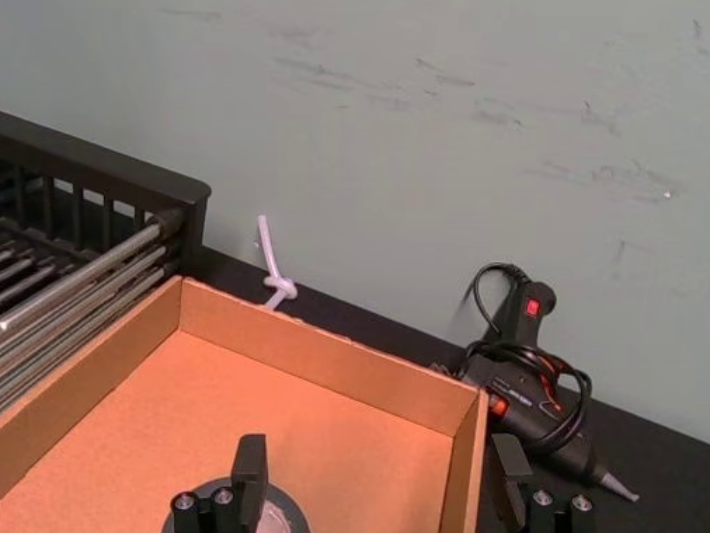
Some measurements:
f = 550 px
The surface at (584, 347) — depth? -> 389 mm.
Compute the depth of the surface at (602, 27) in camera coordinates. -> 311 mm.
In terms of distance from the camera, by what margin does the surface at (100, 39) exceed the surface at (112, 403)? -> 130 mm.
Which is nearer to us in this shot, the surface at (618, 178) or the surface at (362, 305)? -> The surface at (618, 178).
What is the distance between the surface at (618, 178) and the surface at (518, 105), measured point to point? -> 76 mm.
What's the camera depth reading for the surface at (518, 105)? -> 341 mm.
